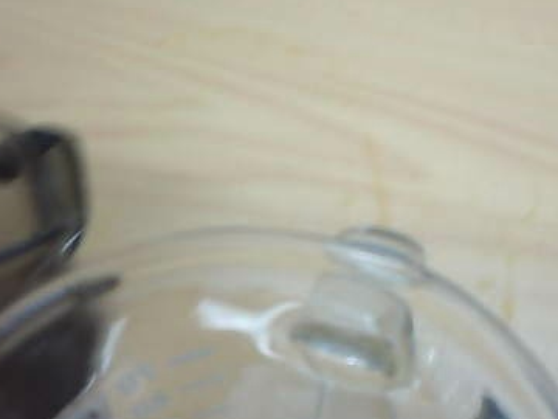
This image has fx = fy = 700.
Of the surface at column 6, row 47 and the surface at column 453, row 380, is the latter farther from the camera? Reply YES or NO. NO
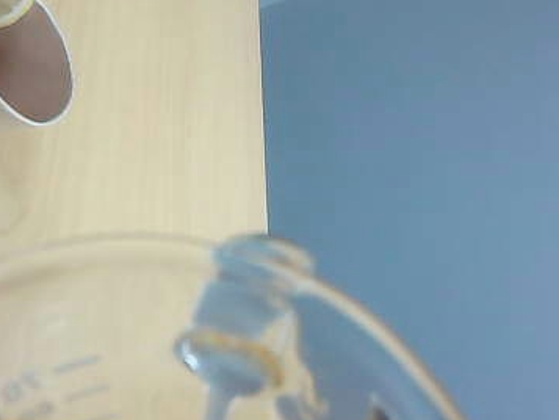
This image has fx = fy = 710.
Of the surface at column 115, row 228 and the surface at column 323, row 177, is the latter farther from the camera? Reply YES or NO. YES
